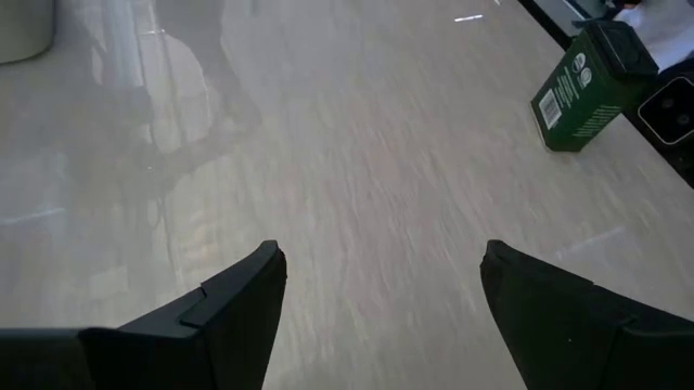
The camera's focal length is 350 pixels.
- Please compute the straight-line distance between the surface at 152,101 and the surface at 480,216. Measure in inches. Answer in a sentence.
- The 3D distance between the surface at 152,101 and the surface at 480,216 comes to 11 inches.
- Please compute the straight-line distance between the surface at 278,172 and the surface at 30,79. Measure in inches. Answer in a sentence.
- The 3D distance between the surface at 278,172 and the surface at 30,79 comes to 8 inches.
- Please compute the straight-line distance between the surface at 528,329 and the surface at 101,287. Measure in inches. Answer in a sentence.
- The 3D distance between the surface at 528,329 and the surface at 101,287 comes to 9 inches.
